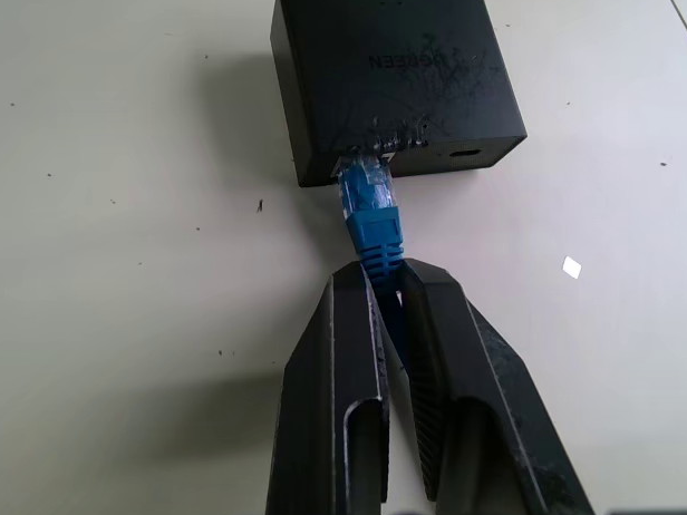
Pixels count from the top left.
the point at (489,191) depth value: 12.0 centimeters
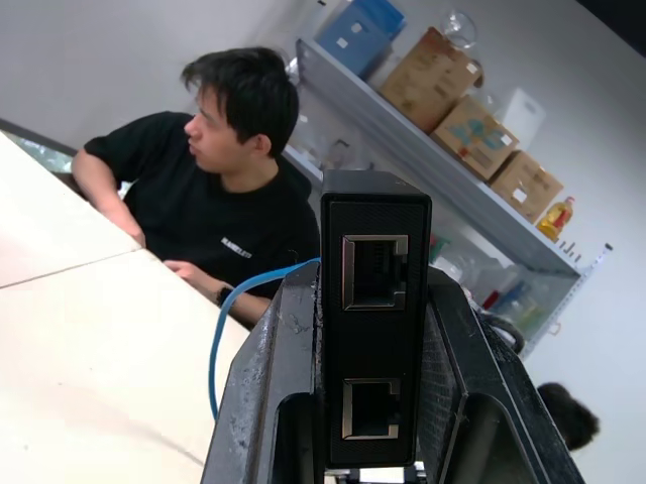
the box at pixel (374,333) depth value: 7.5 centimeters
